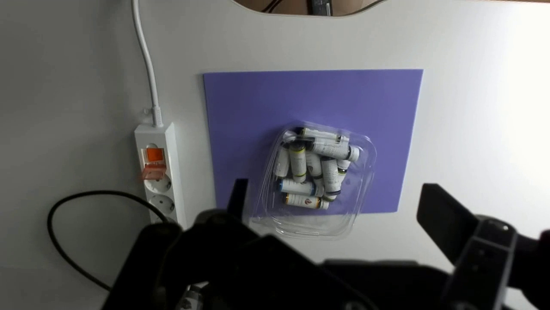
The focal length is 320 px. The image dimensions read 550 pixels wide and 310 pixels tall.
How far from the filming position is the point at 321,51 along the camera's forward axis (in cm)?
45.4

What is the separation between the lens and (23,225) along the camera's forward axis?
0.55 m

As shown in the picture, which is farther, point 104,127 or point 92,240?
point 92,240

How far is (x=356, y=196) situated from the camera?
0.56 meters

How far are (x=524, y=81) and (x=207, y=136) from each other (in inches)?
19.80

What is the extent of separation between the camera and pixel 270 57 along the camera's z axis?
454mm

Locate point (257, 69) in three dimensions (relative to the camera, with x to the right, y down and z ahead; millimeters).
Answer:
(-28, -128, 460)

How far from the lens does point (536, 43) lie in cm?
46.6

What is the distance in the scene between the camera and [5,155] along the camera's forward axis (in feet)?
1.62

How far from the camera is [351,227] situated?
1.965ft

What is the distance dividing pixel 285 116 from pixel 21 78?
14.98 inches

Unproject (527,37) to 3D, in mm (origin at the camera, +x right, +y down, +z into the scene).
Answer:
(367, -175, 462)

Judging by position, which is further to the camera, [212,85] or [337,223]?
[337,223]

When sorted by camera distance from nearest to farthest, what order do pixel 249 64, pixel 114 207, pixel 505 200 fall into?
pixel 249 64, pixel 114 207, pixel 505 200

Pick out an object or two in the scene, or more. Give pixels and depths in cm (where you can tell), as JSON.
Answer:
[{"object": "black cord", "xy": [96, 193]}, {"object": "white cable", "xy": [146, 56]}, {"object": "orange switch", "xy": [154, 153], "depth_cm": 47.1}, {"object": "purple mat", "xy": [314, 96], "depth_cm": 48.1}, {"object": "clear bowl", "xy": [350, 184]}]

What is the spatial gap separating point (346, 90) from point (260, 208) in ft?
0.83

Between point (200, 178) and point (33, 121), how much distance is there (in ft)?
0.85

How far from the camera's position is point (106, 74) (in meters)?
0.45
